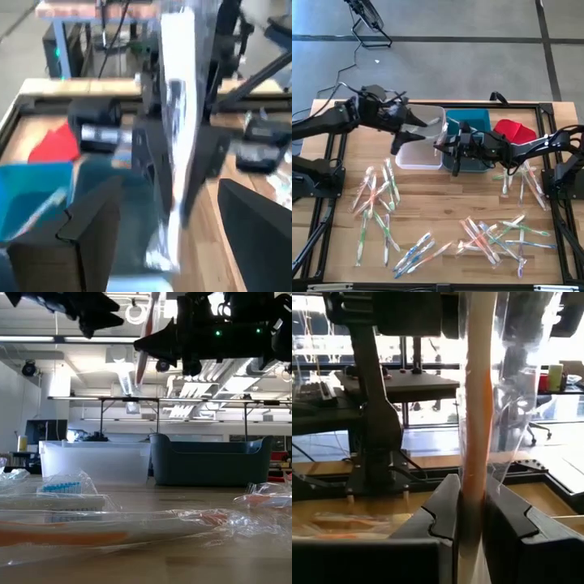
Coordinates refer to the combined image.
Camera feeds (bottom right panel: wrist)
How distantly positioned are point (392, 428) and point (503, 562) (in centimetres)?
46.1

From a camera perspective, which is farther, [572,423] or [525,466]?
[572,423]

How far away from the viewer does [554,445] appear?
3.105 metres

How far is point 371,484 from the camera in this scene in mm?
527

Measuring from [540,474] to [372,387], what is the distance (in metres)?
0.399

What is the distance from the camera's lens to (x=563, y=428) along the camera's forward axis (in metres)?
3.487

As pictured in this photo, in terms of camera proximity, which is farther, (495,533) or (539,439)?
(539,439)

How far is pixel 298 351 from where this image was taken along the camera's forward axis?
10.485 ft

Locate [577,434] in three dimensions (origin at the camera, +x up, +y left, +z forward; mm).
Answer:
(48, -1834, 3387)

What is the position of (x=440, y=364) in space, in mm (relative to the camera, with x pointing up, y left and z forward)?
(940, -41, 3362)

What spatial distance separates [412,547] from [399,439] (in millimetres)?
507

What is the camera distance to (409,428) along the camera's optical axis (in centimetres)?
360.7

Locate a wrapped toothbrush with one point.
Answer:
(474,398)

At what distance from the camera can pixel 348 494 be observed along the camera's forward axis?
0.509 m

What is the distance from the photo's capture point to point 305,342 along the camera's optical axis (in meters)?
3.173

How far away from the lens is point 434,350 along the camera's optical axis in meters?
3.260

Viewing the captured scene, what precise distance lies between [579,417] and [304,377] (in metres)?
3.710

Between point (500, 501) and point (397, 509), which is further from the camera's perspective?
point (397, 509)
